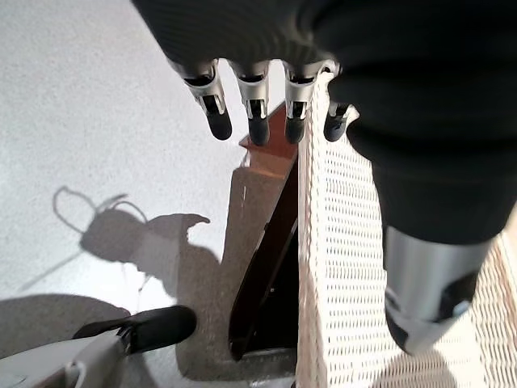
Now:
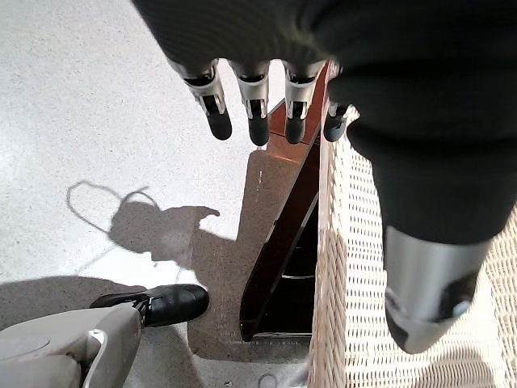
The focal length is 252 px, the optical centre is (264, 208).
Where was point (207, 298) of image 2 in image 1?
[194, 319]
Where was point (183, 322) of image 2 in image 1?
[171, 345]
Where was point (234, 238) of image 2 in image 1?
[220, 257]
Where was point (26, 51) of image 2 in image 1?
out of view
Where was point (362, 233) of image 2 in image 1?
[340, 254]
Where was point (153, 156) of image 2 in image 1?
[135, 178]
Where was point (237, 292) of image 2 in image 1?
[225, 310]
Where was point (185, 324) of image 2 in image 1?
[173, 347]
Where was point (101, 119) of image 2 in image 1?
[80, 143]
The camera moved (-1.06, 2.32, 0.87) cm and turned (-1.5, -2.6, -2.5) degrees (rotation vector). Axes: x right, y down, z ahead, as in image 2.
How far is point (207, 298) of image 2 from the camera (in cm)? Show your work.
Match in image 1: (194, 319)
Lens distortion: small
With the camera's turn undone = (194, 319) rotated by (1.5, 2.6, 2.5) degrees = (202, 307)
Disparity in y = 307 − 298 = 9 px, too small to triangulate
Depth ≈ 54.8 cm
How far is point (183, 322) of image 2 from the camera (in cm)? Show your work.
Match in image 1: (171, 345)
Lens distortion: small
With the camera's turn undone = (171, 345) rotated by (1.5, 2.6, 2.5) degrees = (179, 331)
Disparity in y = 331 − 322 = 9 px, too small to triangulate
Depth ≈ 52.8 cm
